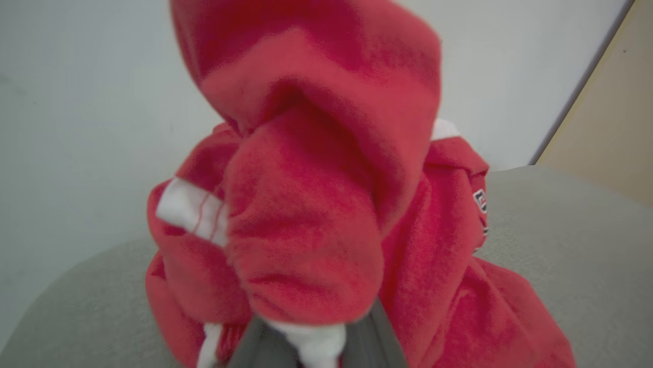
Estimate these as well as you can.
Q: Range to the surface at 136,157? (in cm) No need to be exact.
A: 27 cm
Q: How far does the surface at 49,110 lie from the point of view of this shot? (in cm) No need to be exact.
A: 21 cm
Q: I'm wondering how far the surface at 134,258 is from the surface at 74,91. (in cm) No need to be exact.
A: 17 cm
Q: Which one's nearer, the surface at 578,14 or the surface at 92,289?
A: The surface at 92,289
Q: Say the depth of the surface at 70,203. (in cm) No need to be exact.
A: 26 cm
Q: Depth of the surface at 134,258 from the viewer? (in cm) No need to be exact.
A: 17 cm
